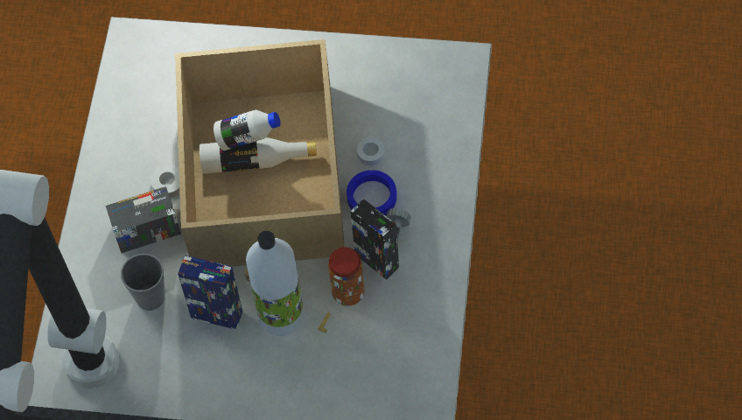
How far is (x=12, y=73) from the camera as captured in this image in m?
4.515

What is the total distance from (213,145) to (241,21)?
1.150 m

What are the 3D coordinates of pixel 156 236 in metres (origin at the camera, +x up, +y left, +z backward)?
(-0.053, 0.423, -3.425)

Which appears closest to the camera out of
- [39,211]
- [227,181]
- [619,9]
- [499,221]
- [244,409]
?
[39,211]

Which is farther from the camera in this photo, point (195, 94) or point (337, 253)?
point (195, 94)

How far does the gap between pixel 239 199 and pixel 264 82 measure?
0.256m

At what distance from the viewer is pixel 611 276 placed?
4.151 meters

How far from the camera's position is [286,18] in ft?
14.977

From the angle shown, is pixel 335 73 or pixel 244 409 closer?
pixel 244 409

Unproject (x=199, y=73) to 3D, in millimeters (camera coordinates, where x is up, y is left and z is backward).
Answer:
(275, 347, -3509)

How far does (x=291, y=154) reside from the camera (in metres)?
3.483

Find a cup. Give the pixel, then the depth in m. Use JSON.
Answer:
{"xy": [144, 280], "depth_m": 3.377}

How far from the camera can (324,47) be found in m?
3.451

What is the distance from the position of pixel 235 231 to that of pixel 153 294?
19.8 cm

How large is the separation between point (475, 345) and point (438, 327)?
2.516 feet

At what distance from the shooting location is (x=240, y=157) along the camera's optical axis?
3466 millimetres

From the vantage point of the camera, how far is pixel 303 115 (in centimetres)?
357.2

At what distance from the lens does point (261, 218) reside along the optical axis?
326.4 centimetres

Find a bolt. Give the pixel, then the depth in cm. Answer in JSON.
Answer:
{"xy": [399, 218], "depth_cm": 340.5}
